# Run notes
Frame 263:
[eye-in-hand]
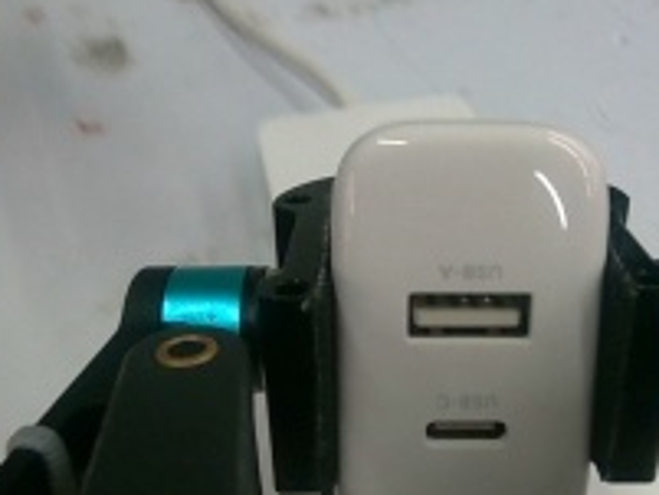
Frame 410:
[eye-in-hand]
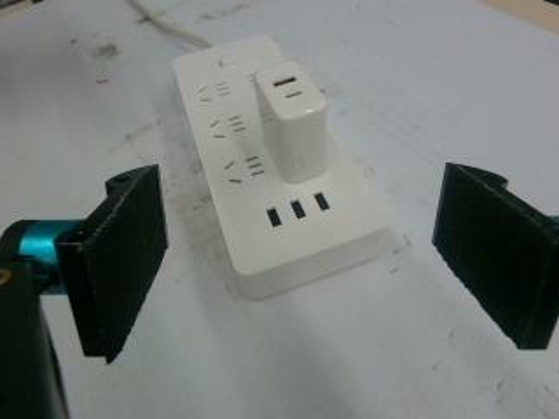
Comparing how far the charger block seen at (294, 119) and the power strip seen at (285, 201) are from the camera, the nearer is the charger block.
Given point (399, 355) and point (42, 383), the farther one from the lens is point (399, 355).
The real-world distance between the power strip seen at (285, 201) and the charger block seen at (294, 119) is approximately 0.048 m.
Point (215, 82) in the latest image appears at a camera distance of 0.285 m.
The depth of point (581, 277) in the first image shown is 0.085 m.
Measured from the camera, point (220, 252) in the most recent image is 0.230 m away.
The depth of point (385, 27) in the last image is 0.368 m.
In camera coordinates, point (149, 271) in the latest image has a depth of 0.101 m.
